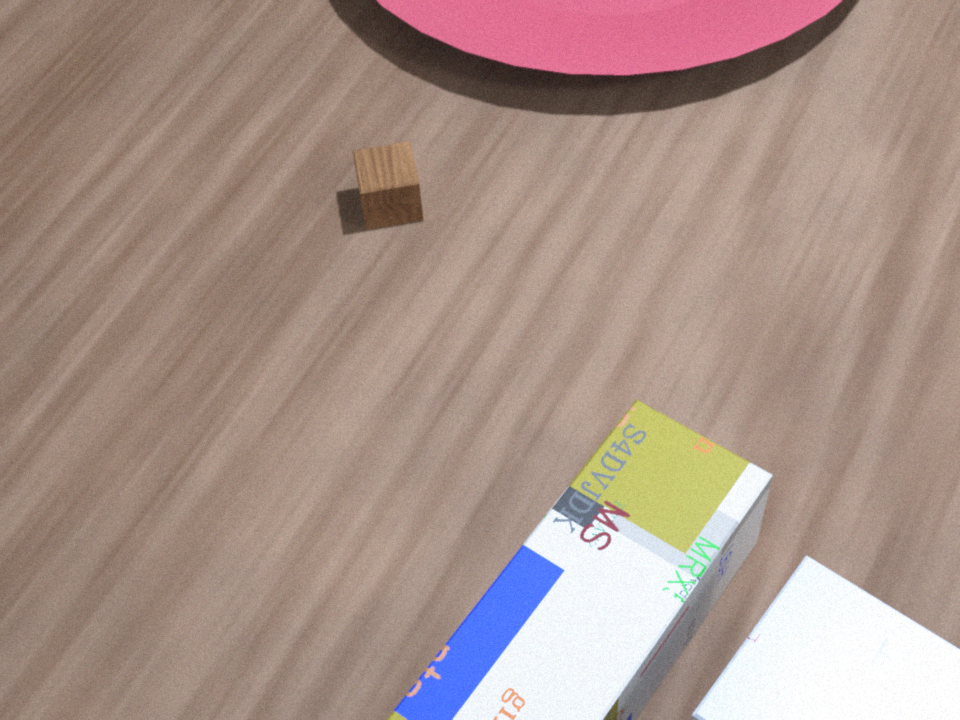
[INFO] deeper of the surface at [806, 1] and the surface at [272, 565]: The surface at [806, 1]
[INFO] depth of the block seen at [388, 185]: 481 millimetres
[INFO] the surface at [826, 647] observed depth: 345 millimetres
[INFO] the surface at [510, 481] distance from viewpoint: 437 millimetres
[INFO] the surface at [409, 94] z distance from camera: 534 millimetres
[INFO] depth to the surface at [805, 693]: 338 millimetres
